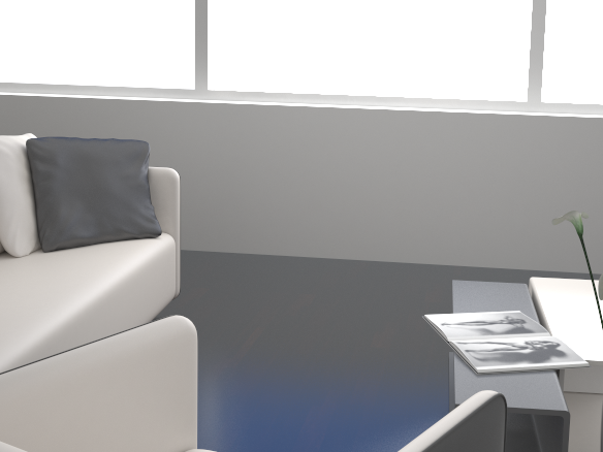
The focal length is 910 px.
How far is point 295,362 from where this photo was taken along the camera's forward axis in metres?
3.58

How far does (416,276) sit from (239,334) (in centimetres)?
133

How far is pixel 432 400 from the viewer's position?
3219 mm

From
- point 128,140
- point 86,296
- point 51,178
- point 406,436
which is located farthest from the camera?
point 128,140

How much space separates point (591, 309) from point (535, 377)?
2.52 feet

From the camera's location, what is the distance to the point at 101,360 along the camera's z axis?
5.78ft

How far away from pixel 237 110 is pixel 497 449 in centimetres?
382

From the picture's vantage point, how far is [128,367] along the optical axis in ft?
5.97

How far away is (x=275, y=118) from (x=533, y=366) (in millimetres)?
2844

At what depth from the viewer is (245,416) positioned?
10.1ft

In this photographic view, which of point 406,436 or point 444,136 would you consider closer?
point 406,436

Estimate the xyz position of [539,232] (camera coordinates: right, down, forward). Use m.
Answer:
(1.32, 0.04, 4.99)

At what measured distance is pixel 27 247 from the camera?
369 cm

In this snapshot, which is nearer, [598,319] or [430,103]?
[598,319]

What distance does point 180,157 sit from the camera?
531 centimetres

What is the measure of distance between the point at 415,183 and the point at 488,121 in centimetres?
54

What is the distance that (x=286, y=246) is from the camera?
5.29 meters

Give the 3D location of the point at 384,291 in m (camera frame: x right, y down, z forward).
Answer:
(0.42, 0.33, 4.59)

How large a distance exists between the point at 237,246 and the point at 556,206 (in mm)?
1830

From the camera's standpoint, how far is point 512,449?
9.20 feet

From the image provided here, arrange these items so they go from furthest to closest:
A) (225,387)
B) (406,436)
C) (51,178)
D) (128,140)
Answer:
(128,140) → (51,178) → (225,387) → (406,436)

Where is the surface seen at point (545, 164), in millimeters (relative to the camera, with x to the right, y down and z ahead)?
(1343, -336, 4911)

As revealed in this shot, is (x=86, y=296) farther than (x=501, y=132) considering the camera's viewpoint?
No
